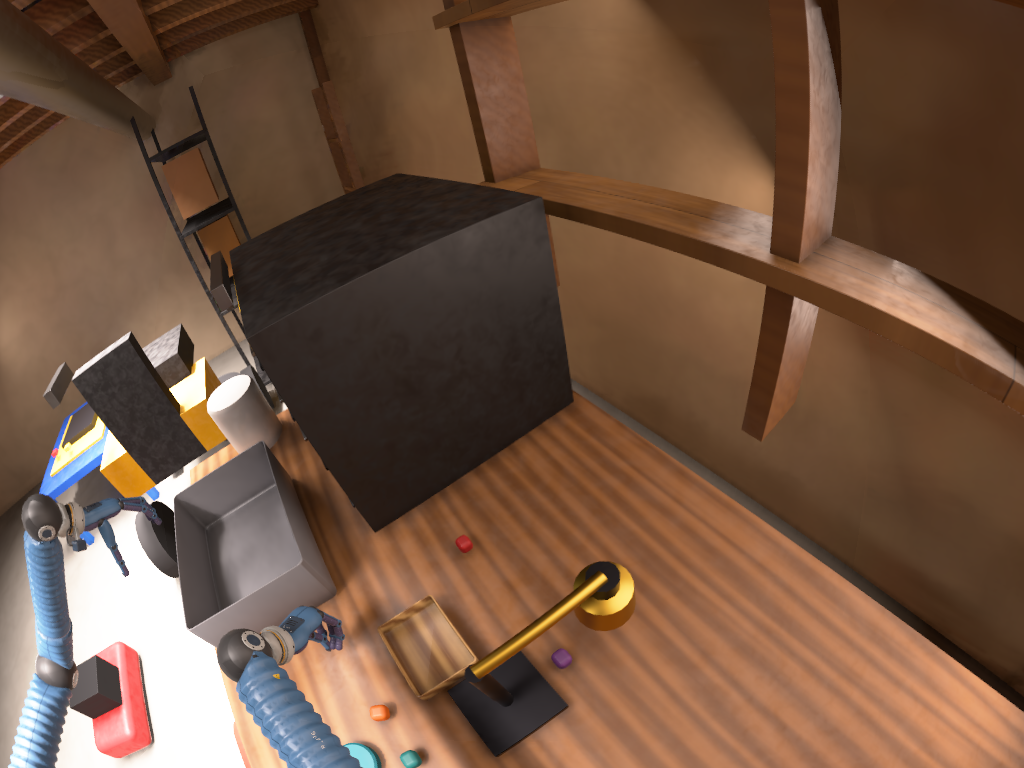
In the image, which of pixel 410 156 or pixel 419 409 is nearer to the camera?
pixel 419 409

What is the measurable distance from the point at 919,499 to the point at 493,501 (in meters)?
1.365

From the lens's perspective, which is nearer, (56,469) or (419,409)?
(419,409)

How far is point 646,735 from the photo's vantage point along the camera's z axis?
1.826 feet

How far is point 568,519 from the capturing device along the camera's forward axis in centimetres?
92.0

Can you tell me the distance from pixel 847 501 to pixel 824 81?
4.699ft

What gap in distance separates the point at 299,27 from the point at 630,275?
388.8cm

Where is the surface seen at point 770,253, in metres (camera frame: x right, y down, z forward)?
(0.453, -0.228, 0.688)

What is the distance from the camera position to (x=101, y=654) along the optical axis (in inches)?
54.49

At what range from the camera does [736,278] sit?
1340mm

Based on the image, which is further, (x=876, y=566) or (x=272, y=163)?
(x=272, y=163)

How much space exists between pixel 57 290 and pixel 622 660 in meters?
4.932

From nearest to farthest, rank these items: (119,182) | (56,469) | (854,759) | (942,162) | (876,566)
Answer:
1. (854,759)
2. (942,162)
3. (876,566)
4. (56,469)
5. (119,182)

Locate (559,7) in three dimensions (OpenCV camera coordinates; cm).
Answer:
(16.8, -133.5, 122.6)

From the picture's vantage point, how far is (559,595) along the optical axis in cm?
79.2

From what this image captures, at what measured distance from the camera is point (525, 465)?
3.463ft

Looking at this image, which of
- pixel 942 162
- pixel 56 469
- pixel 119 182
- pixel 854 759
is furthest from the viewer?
pixel 119 182

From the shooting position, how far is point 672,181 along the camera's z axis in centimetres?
134.3

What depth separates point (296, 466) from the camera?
3.919 ft

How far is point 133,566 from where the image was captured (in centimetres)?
204.7

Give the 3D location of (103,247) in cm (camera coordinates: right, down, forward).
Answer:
(-365.5, -122.1, 278.8)

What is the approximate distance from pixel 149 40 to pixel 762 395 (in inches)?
132.99

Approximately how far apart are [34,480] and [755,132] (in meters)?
6.430
